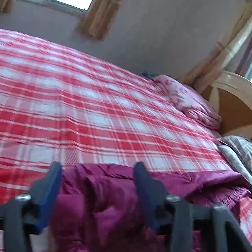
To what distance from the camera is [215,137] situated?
109.2 cm

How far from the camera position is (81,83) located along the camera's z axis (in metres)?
0.652

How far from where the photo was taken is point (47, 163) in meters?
0.276

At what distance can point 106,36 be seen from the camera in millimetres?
1863

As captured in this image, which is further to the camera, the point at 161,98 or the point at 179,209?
the point at 161,98

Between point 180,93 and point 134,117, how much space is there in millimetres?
679

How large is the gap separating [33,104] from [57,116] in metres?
0.076

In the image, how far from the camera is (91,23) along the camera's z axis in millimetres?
1647

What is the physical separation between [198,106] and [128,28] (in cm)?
139.1

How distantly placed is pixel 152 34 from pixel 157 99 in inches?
55.35

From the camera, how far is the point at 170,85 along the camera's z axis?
1.264 metres

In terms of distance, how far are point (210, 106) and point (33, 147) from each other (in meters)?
1.444

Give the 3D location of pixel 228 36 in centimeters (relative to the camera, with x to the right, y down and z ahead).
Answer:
(100.1, -80.6, 118.3)

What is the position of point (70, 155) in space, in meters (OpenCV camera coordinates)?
(-0.114, 0.061, 0.326)

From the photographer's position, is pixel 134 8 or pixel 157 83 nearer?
pixel 157 83

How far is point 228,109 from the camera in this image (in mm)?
1246

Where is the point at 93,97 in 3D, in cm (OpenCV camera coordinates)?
(-12.0, -10.5, 60.2)

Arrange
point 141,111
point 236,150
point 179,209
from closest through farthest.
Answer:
point 179,209
point 141,111
point 236,150

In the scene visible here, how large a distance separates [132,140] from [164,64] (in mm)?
2017

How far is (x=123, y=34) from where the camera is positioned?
6.245ft

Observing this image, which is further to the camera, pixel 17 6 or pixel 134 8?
pixel 134 8

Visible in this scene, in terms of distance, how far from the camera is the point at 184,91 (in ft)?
3.975

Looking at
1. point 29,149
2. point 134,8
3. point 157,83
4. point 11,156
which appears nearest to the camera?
point 11,156
